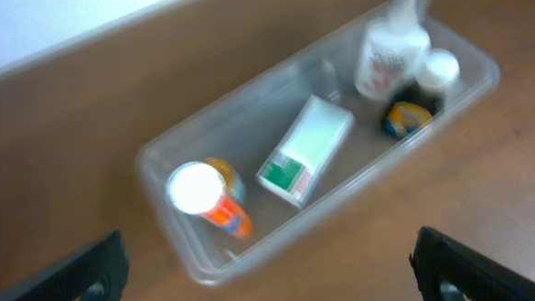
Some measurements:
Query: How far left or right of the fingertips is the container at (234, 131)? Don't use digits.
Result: five centimetres left
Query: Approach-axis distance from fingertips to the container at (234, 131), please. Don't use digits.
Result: twenty-eight centimetres
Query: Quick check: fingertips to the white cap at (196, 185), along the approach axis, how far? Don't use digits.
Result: ten centimetres
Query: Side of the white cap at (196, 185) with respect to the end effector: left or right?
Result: left
